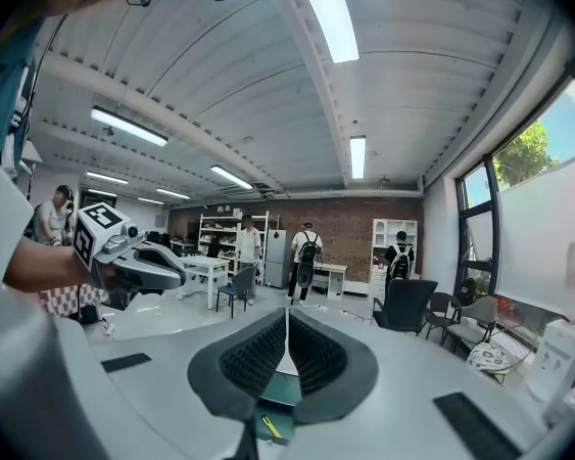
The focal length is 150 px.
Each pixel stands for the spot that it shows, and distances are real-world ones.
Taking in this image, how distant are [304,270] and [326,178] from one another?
276.5 centimetres

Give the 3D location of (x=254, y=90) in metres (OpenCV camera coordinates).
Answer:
(-0.428, -1.873, 1.624)

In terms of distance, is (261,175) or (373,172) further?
(261,175)

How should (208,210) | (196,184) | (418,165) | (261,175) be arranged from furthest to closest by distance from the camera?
(208,210), (196,184), (261,175), (418,165)

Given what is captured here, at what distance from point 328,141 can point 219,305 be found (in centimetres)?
398.9

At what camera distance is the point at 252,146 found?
3.029m

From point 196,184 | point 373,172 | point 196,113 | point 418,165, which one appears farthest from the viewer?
point 196,184

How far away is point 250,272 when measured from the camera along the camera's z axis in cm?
267.5

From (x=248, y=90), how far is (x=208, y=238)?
573.8cm

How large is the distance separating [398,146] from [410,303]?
276.2 cm

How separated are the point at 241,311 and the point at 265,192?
379.6 cm

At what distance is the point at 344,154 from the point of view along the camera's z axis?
2718mm

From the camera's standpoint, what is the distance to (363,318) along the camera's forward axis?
2.706 metres

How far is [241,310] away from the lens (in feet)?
9.231

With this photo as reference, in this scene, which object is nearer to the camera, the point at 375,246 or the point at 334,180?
the point at 375,246

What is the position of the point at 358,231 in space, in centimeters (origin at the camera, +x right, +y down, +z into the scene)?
(212.6, 4.3, 434.2)

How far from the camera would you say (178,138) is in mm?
2523

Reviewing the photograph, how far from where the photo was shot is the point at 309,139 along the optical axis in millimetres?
2681

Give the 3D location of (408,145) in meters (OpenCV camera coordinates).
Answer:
(2.309, -1.617, 2.299)

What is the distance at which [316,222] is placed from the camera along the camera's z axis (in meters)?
4.872

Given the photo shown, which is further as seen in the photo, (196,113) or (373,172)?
(373,172)

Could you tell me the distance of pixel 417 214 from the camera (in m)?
3.673

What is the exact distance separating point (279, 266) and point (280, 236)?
88.3 cm
